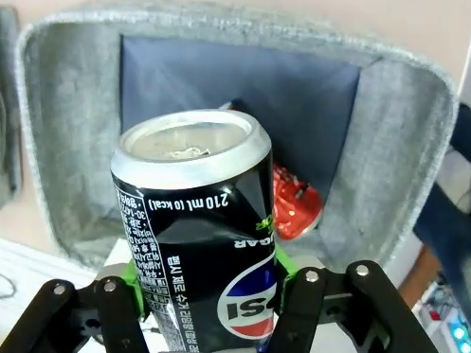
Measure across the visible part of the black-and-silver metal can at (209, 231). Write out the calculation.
Physical size ≈ 4.7 cm
Edge pixels: (126, 235), (273, 228)
Size in pixels = sqrt((273 - 126)^2 + (235 - 228)^2) = 147 px
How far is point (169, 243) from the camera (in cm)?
10.2
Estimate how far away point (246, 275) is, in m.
0.107
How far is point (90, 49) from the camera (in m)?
0.267
